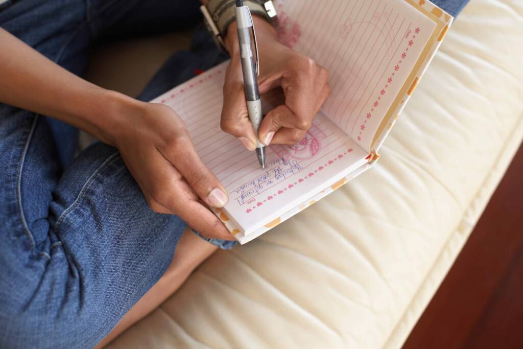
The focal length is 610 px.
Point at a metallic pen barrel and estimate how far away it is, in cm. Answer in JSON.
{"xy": [250, 75], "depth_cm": 47.2}
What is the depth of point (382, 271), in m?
0.546
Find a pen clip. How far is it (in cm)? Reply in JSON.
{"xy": [255, 45], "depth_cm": 47.5}
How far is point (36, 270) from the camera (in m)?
0.479
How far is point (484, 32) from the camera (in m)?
0.621
